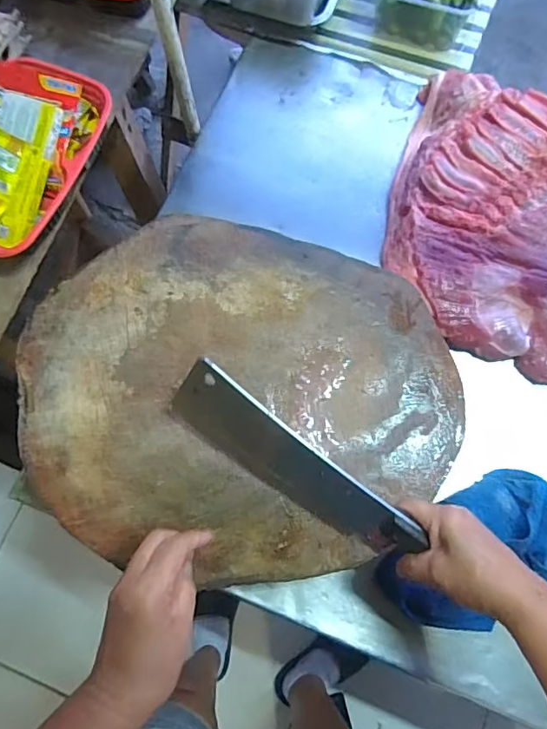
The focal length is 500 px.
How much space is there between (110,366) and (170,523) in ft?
0.58

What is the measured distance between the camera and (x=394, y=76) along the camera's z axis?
735mm

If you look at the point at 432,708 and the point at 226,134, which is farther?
the point at 432,708

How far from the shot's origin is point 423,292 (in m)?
0.62

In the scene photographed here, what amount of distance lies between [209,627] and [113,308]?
84.1 centimetres

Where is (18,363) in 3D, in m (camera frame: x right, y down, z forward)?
(-0.272, -0.001, 0.538)

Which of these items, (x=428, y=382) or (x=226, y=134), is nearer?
(x=428, y=382)

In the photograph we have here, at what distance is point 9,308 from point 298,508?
1.166ft

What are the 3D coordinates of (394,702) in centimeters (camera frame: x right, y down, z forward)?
(27.3, 75.9, 112.9)

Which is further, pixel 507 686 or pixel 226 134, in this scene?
pixel 226 134

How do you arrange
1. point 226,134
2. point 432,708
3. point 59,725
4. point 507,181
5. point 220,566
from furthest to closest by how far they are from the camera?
point 432,708, point 226,134, point 507,181, point 220,566, point 59,725

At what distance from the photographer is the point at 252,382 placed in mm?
535

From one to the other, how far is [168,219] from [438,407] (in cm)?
37.4

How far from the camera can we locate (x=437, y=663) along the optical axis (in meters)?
0.56

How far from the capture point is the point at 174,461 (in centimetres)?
51.3

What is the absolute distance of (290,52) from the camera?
754 millimetres

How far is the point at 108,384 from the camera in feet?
1.76

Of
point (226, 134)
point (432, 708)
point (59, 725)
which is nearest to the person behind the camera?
point (59, 725)

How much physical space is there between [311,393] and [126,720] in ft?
1.04

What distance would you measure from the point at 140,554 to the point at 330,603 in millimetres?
273

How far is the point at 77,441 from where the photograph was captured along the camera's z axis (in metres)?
0.52

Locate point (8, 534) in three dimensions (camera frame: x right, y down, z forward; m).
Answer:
(-0.652, 0.418, 1.245)

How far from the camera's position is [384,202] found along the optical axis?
0.69 metres
